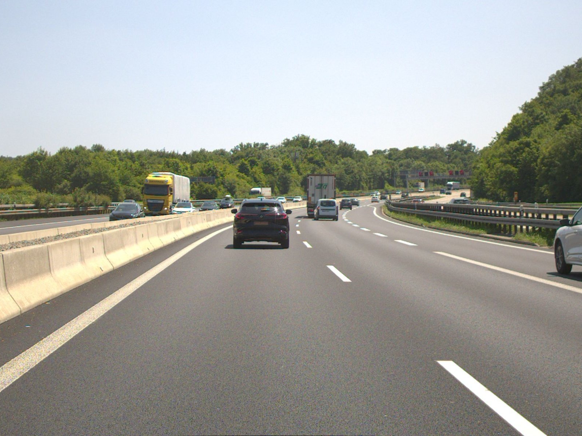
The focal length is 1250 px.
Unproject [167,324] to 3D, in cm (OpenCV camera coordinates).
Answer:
(-154, 132, 1547)

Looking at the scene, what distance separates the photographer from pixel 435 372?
36.8 ft

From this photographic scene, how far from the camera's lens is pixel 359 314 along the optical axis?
55.3 feet

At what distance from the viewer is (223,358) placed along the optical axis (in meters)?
12.3

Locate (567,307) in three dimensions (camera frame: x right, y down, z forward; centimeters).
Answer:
(410, 131, 1856)

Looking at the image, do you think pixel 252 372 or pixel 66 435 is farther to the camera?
pixel 252 372

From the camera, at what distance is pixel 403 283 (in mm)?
23409

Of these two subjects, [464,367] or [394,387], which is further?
[464,367]

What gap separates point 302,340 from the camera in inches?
545

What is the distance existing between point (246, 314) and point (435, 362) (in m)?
5.17

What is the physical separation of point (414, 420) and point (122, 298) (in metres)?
11.2

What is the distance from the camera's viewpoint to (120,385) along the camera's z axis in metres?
10.4

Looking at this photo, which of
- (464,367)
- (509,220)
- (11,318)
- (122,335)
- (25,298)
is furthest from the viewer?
(509,220)

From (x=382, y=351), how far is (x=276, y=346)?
3.72 ft

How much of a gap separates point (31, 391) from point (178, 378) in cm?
127

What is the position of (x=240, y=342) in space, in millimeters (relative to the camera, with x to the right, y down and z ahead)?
(-546, 1345, 13501)

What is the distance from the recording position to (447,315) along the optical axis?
17034mm

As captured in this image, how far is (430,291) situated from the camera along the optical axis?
2115cm

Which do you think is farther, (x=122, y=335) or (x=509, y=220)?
(x=509, y=220)

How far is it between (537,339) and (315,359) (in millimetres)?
3163

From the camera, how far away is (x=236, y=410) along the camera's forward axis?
9.15 meters

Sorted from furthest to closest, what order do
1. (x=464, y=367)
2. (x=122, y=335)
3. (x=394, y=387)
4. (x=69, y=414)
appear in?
(x=122, y=335)
(x=464, y=367)
(x=394, y=387)
(x=69, y=414)

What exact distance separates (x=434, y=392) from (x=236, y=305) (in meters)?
8.26
